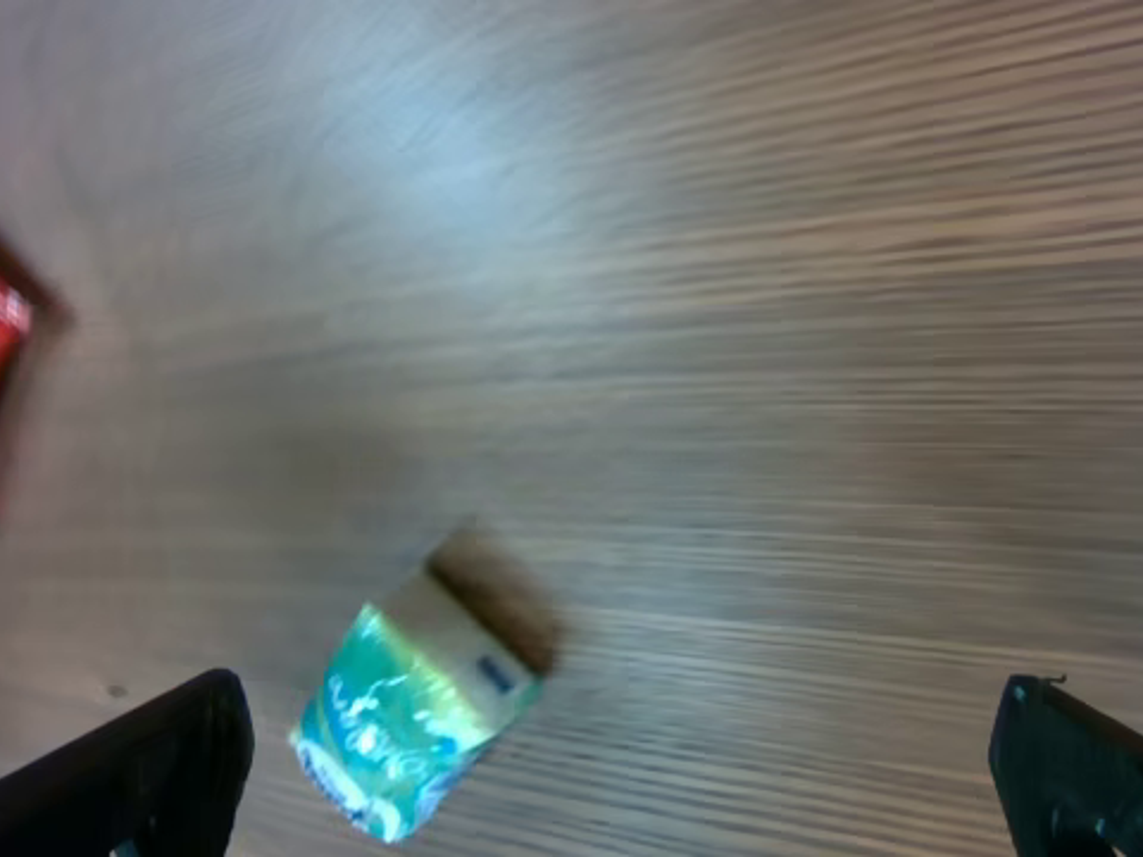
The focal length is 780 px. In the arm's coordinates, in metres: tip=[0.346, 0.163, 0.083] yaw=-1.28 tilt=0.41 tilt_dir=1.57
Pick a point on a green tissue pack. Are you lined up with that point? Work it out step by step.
Green tissue pack: pixel (425, 691)
Going straight down, the gripper lands at: (780, 461)
Error right in the picture ≈ -0.087 m
Error up in the picture ≈ -0.070 m
Picture right, in the arm's axes = (cos(yaw), sin(yaw)) = (cos(-1.28), sin(-1.28)) = (0.287, -0.958)
Picture up, in the arm's axes = (-sin(yaw), cos(yaw)) = (0.958, 0.287)
Move = error right · picture right + error up · picture up = -0.087 · (0.287, -0.958) + (-0.070) · (0.958, 0.287) = (-0.092, 0.063) m
Target = tip + move = (0.346, 0.163) + (-0.092, 0.063) = (0.254, 0.226) m
Length of the move = √((-0.092)² + 0.063²) = 0.112 m
Lined up (within 0.02 m)? 0.112 ≥ 0.02, so no
